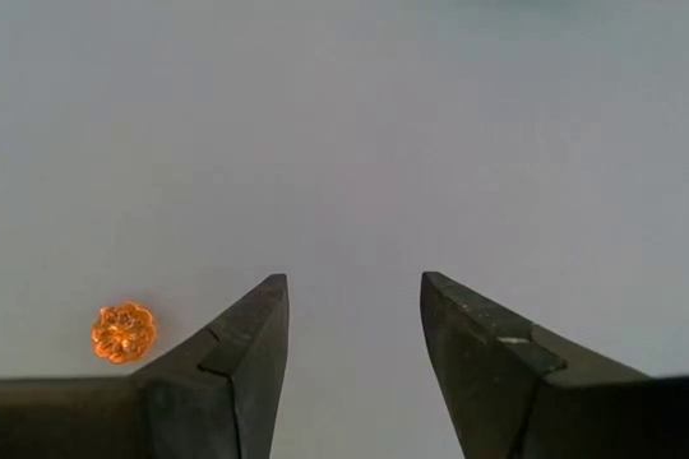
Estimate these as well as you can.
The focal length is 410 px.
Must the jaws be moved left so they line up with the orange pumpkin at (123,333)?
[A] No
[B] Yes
[B] Yes
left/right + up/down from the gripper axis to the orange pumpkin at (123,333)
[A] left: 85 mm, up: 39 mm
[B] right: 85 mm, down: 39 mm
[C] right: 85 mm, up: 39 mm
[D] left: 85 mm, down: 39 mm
[D] left: 85 mm, down: 39 mm
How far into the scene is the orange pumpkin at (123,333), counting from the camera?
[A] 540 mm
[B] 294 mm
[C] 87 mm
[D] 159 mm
[D] 159 mm
